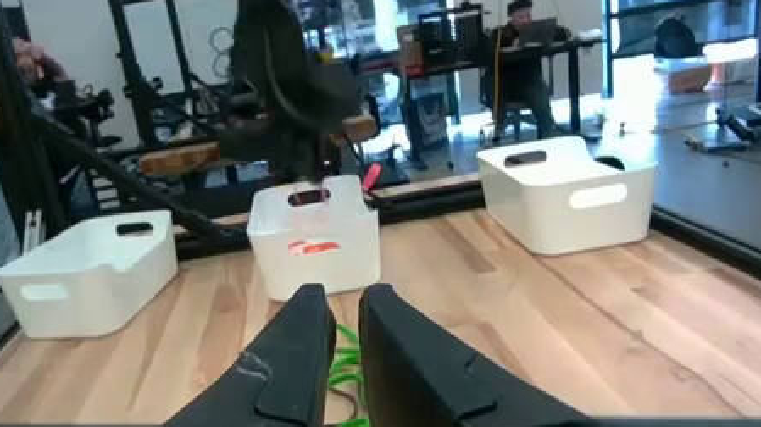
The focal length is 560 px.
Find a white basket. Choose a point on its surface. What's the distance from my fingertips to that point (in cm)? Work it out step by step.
Where the fingertips would meet: pixel (353, 317), depth ≈ 10.9 cm
White basket: pixel (82, 283), depth ≈ 56.8 cm
Ahead = object depth − fingertip depth = 56.8 − 10.9 = 45.9 cm
Right of the fingertips ≈ -23.5 cm
Down from the fingertips ≈ 4.4 cm
Distance = √(ahead² + right² + down²) = √(45.9² + (-23.5)² + 4.4²) = 51.8 cm
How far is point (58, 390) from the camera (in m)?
0.498
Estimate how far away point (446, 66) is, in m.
3.445
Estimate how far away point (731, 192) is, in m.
2.571
